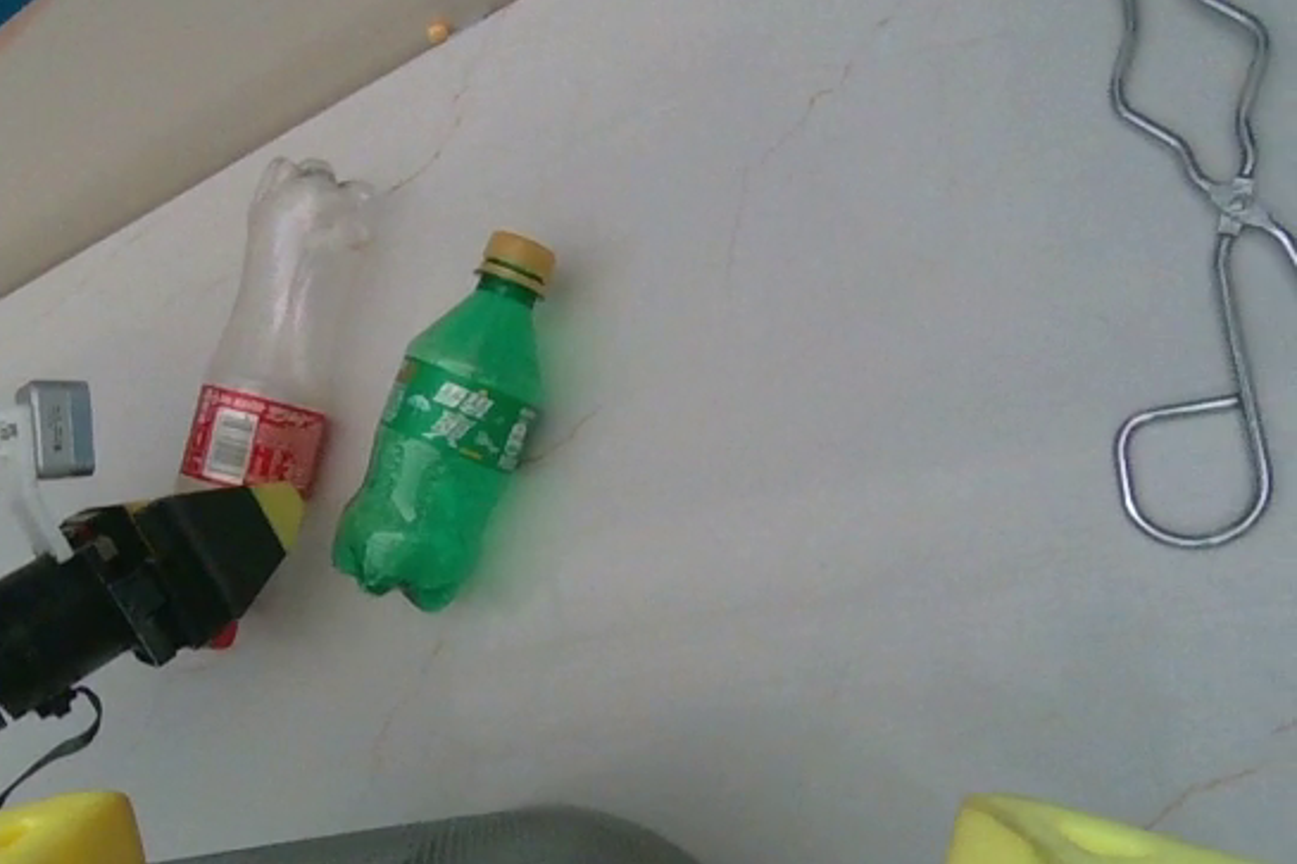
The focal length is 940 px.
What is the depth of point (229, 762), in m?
0.49
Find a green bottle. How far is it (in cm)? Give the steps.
Position in the image: (465, 405)
Endpoints: (390, 592), (527, 242)
Size in pixels = √((527 − 390)² + (592 − 242)²) = 376 px
Physical size ≈ 15.6 cm
Depth = focal length × physical size ÷ size in pixels = 940 × 15.6 ÷ 376 = 39.0 cm
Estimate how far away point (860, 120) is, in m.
0.36
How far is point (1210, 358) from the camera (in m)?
0.29
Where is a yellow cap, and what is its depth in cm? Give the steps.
Position in the image: (517, 258)
Endpoints: (485, 248), (552, 273)
Size in pixels = √((552 − 485)² + (273 − 248)²) = 72 px
Physical size ≈ 3.0 cm
Depth = focal length × physical size ÷ size in pixels = 940 × 3.0 ÷ 72 = 39.2 cm
